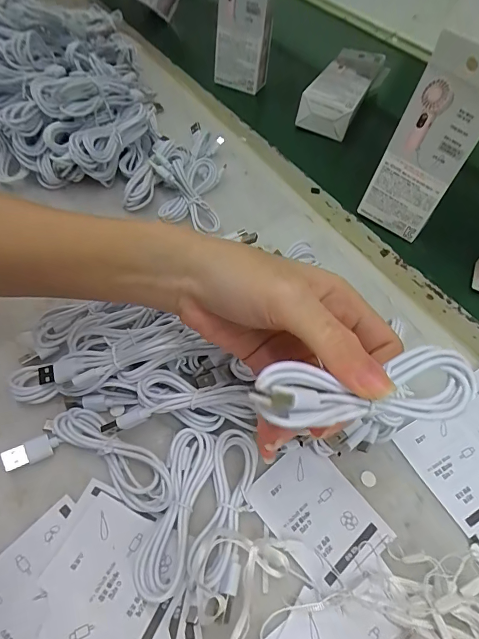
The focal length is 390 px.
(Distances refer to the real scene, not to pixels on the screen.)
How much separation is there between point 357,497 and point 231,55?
587 millimetres

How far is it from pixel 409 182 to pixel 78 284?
311 millimetres

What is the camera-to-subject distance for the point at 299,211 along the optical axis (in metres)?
0.415

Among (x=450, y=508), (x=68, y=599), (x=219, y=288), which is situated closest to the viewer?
(x=219, y=288)

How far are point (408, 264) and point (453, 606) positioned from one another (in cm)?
27.7

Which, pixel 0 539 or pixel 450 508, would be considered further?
pixel 450 508

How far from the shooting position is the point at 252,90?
580 mm

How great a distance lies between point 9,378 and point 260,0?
1.674 feet

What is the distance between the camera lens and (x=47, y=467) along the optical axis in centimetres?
24.6

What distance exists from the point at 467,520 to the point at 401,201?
27.9 centimetres

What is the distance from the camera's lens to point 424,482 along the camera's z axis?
0.256 m

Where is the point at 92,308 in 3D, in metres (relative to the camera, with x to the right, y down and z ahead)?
(-0.109, -0.008, 0.291)

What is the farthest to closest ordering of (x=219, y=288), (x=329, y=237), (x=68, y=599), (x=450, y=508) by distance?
(x=329, y=237), (x=450, y=508), (x=68, y=599), (x=219, y=288)

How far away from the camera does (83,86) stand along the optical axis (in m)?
0.365

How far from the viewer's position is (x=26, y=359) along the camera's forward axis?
0.277 metres

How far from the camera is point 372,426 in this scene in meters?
0.257

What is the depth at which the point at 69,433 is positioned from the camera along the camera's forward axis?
25.1 cm

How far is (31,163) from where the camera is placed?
380mm

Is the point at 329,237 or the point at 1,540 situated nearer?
the point at 1,540

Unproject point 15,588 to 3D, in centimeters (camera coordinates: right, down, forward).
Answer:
(-12.0, 14.4, 20.9)

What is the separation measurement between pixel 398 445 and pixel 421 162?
0.248 m

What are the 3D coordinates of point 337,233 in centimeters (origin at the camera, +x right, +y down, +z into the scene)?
(10.1, -8.8, 40.1)

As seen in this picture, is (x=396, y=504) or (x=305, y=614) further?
(x=396, y=504)
